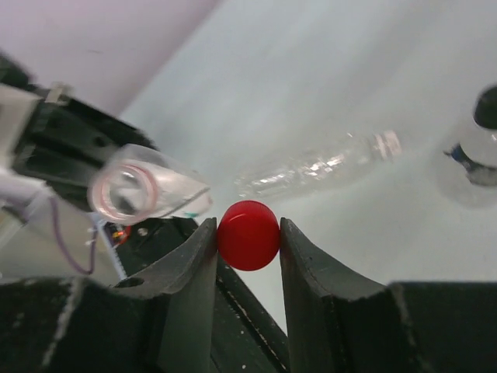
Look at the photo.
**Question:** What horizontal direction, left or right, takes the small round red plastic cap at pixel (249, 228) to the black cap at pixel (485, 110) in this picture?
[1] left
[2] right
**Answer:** [2] right

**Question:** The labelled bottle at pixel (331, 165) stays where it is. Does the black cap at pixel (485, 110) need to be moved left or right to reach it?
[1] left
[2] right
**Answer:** [1] left

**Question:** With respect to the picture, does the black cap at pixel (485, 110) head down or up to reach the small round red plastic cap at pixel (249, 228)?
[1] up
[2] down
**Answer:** [2] down

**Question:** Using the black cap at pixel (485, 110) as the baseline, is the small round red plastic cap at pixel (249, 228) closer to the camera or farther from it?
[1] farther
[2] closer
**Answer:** [2] closer

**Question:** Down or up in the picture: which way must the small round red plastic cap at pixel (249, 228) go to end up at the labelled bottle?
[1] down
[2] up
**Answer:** [2] up

